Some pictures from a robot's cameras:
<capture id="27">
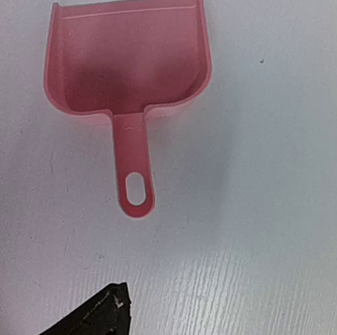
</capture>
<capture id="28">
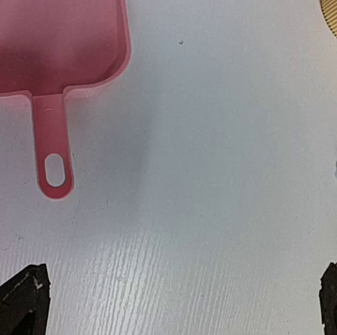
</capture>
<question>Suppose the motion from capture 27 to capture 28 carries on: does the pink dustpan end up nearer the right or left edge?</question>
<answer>left</answer>
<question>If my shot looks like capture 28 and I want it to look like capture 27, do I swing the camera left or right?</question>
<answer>left</answer>
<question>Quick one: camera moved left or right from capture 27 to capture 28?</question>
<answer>right</answer>
